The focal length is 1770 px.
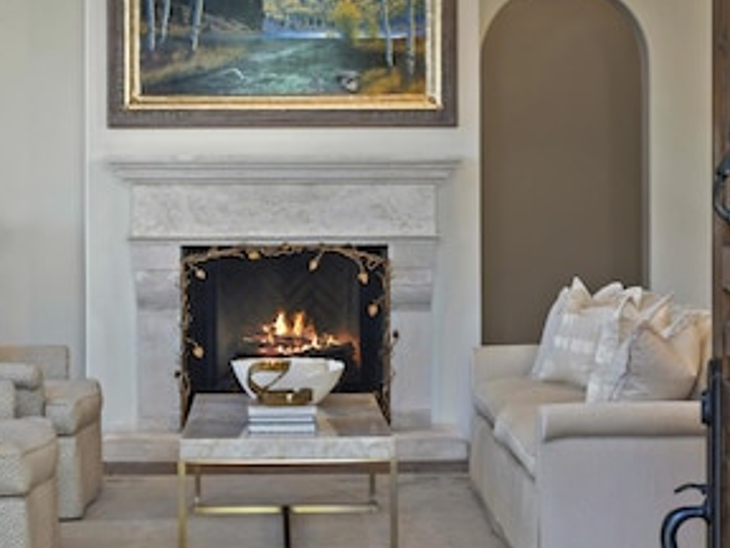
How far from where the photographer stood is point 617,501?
571 centimetres

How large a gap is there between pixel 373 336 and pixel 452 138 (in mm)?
1103

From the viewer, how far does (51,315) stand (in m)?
9.44

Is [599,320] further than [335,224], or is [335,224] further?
[335,224]

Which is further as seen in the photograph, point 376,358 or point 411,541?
point 376,358

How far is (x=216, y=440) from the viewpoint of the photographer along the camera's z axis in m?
6.10

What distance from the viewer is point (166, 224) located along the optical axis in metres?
8.75

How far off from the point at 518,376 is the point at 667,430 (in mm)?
2037

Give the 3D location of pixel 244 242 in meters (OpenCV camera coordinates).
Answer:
(-0.60, -0.16, 8.83)

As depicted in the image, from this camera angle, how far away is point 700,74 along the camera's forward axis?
9.66 meters

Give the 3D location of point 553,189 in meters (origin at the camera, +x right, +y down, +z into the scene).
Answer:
(1.08, -0.49, 10.16)

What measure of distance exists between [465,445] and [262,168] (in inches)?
65.9

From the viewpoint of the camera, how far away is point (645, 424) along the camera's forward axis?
5.66 meters

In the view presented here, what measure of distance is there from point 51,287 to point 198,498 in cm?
258

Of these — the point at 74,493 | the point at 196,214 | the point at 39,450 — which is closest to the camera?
the point at 39,450

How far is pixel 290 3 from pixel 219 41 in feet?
1.34

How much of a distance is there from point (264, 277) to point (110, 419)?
1091mm

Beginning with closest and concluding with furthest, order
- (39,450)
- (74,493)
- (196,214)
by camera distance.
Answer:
(39,450) → (74,493) → (196,214)

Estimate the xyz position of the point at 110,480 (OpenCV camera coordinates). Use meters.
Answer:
(-1.15, 0.93, 8.04)

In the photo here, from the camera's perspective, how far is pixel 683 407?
570cm

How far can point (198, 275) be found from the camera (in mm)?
8989

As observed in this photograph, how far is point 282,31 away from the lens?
890 cm
